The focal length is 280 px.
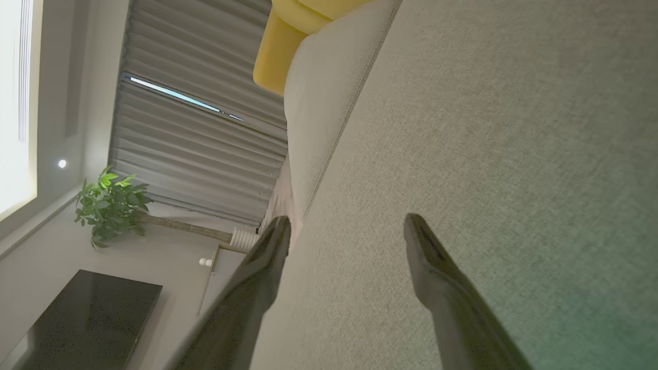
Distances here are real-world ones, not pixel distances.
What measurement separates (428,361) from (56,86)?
3896 millimetres

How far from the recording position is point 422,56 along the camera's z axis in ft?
0.82

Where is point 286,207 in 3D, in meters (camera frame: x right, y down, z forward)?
(-0.418, 0.219, 2.795)

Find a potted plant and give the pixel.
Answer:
(109, 204)

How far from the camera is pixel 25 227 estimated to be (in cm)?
274.9

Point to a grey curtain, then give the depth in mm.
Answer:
(198,120), 3597 mm

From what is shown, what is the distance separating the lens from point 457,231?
152mm

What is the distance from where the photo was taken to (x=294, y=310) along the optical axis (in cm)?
34.3

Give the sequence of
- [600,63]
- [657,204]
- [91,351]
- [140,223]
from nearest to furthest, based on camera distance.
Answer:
1. [657,204]
2. [600,63]
3. [91,351]
4. [140,223]

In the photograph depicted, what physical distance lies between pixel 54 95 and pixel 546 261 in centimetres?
393.0

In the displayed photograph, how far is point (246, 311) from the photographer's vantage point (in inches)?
2.80

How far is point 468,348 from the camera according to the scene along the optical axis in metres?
0.06

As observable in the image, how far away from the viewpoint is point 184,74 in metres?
3.38

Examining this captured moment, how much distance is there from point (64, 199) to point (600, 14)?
449.3 centimetres

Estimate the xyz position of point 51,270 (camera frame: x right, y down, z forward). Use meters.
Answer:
(-2.469, 0.754, 2.506)

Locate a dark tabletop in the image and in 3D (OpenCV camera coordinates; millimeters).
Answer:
[89, 316], at (-1891, 1038, 2208)

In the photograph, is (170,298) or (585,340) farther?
(170,298)

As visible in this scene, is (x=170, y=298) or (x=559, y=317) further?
(x=170, y=298)

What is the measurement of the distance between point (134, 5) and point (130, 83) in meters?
0.81

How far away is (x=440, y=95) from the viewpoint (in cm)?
20.4
